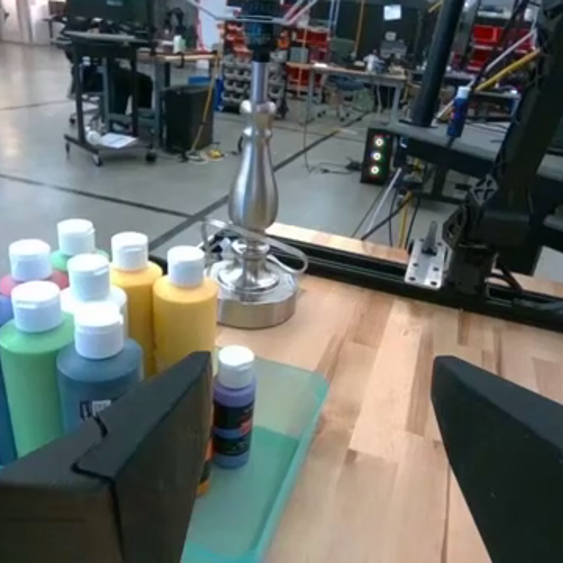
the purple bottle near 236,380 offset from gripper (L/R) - 4.1 centimetres to the left
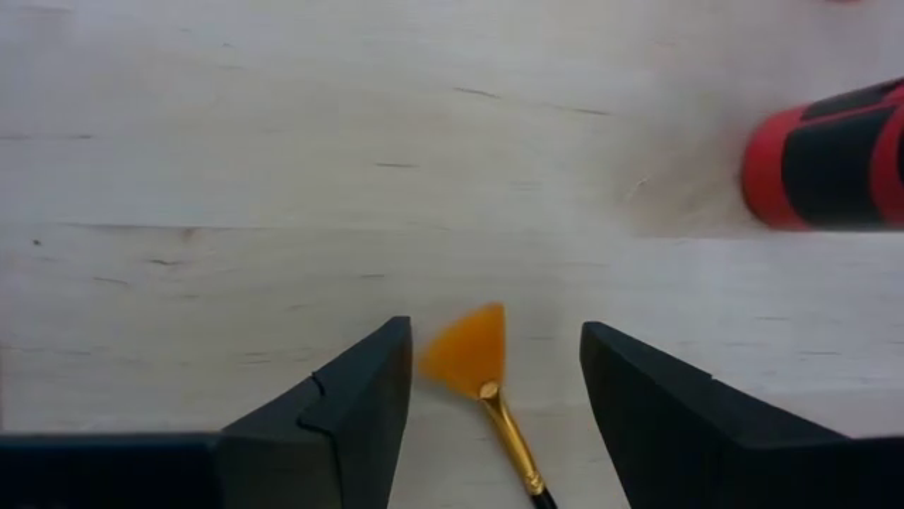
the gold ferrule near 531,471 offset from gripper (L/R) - 0.7 centimetres to the right
